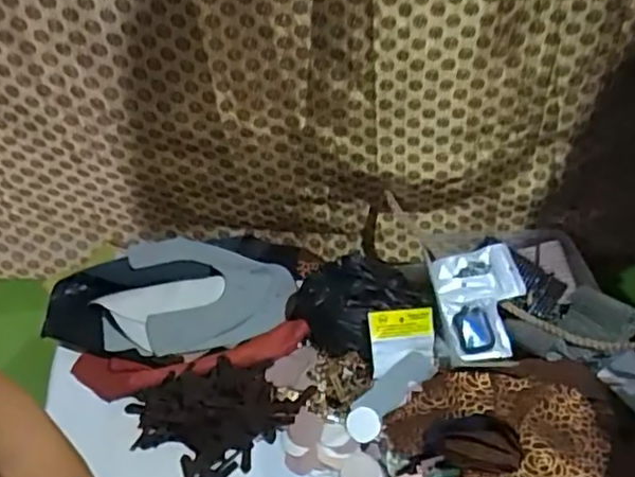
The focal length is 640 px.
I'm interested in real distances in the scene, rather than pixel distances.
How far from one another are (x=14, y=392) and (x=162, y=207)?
505 mm

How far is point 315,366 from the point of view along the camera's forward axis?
717mm

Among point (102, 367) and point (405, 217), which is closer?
point (102, 367)

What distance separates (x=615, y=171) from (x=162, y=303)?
589mm

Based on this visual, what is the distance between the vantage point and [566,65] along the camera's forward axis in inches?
27.49

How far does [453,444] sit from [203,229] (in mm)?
449

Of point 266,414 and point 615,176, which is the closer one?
point 266,414

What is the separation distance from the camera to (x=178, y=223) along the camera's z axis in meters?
0.870

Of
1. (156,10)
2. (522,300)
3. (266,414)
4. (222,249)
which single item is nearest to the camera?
(156,10)

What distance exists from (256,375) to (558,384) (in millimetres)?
315

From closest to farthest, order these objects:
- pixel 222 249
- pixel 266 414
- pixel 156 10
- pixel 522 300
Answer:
pixel 156 10, pixel 266 414, pixel 522 300, pixel 222 249

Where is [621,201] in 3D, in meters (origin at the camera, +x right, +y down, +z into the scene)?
(0.405, -0.050, 0.862)

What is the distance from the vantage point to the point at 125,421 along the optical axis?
68.8 centimetres

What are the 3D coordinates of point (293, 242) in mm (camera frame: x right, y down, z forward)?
(-35, 5, 907)

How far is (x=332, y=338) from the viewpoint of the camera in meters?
0.729

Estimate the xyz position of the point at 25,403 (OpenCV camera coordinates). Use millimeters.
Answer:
(-164, 92, 354)

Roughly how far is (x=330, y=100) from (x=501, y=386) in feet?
1.162

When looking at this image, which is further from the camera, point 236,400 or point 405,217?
point 405,217

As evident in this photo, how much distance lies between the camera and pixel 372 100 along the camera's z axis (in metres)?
0.714

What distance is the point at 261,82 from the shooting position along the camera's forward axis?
69.0 centimetres

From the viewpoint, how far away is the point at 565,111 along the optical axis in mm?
746

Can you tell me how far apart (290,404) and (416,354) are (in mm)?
149

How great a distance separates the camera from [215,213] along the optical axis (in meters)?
0.856
